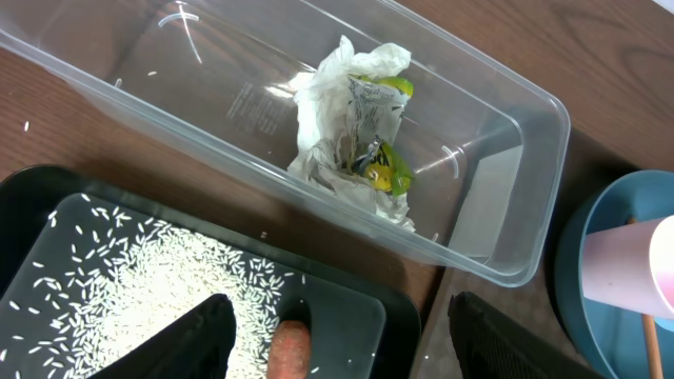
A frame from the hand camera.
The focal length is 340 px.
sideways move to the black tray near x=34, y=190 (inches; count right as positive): -7.4
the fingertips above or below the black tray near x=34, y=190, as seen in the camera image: below
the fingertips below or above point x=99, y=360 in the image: above
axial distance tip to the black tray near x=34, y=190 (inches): 4.6
